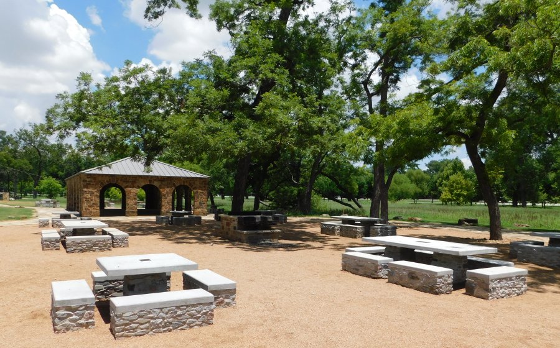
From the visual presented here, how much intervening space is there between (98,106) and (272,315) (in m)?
12.4

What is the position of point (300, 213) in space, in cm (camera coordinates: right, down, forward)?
(143, 280, 2770)

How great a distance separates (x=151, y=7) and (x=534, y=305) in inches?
586

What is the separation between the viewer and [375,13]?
18.0 metres

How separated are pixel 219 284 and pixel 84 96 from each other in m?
12.0

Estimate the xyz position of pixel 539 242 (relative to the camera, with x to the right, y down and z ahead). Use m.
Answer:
(6.94, 1.82, 10.45)

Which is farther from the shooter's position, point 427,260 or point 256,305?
point 427,260

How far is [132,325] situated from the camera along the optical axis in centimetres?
427

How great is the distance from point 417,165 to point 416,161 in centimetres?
312

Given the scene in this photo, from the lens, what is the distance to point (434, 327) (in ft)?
15.5

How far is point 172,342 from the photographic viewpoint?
4.12 m

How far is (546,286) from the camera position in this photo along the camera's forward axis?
23.7ft

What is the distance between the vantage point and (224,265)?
27.9 feet

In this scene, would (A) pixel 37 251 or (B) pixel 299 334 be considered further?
(A) pixel 37 251

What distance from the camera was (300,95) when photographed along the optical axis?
14.6 m

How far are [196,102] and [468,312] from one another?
10577mm

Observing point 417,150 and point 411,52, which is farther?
point 411,52

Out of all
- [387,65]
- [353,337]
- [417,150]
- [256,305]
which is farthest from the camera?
[387,65]

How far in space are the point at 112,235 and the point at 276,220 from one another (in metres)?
5.13

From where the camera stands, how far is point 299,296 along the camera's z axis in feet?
19.9

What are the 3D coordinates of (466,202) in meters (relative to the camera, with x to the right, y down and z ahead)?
(24.81, 3.85, 52.09)

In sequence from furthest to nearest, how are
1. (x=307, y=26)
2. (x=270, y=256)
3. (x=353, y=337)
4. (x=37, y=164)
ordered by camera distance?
(x=37, y=164)
(x=307, y=26)
(x=270, y=256)
(x=353, y=337)

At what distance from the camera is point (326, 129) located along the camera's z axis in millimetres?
13656
